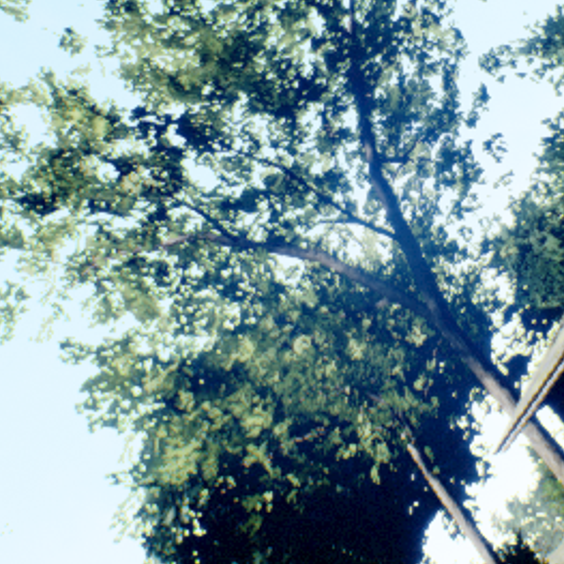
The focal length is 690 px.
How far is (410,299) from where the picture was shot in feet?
63.2

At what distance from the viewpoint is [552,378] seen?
1166 cm

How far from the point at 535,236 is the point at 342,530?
26.1m

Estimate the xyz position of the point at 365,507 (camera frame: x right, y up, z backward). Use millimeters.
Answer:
(5414, -13280, -45315)

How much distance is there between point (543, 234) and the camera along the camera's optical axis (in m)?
57.3

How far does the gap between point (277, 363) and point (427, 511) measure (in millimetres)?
33142

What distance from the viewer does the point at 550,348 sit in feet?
47.3

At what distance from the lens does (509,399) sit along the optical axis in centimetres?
1746

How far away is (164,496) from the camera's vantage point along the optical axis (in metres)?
43.3

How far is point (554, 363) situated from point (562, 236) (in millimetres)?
49686

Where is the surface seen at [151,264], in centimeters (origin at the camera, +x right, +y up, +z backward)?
(-412, 76, -2394)

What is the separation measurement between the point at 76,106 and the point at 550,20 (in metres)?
35.2

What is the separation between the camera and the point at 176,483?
43.9 m

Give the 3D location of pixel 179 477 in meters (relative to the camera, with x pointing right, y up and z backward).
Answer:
(-5.37, -10.45, -43.66)

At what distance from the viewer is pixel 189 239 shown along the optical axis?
21.4 metres

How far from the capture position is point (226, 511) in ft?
144
